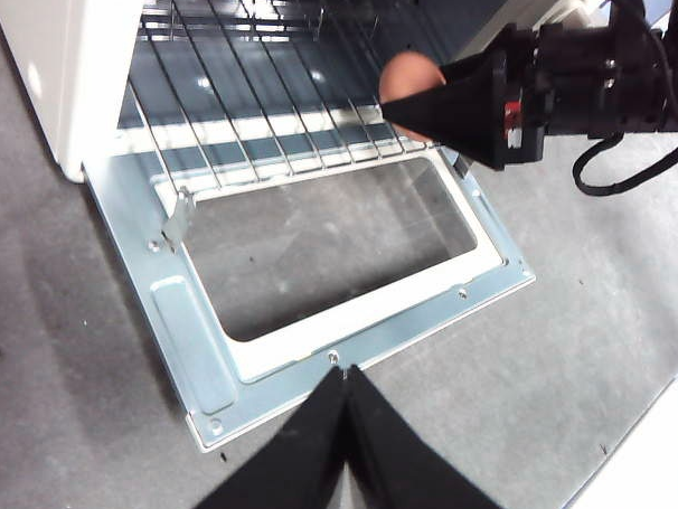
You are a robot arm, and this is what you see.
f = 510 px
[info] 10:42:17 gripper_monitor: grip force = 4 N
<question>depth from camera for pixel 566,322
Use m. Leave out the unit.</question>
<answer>0.473</answer>
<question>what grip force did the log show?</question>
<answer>4 N</answer>
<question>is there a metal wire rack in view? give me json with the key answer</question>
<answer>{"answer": "yes"}</answer>
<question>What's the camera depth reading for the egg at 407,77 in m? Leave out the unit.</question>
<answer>0.337</answer>
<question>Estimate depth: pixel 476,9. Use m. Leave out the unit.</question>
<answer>0.389</answer>
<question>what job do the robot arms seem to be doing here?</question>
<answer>moving a rounded object at an open oven</answer>
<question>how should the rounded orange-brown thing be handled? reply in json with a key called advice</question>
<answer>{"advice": "grip it gently and don't squeeze hard, in case it's fragile"}</answer>
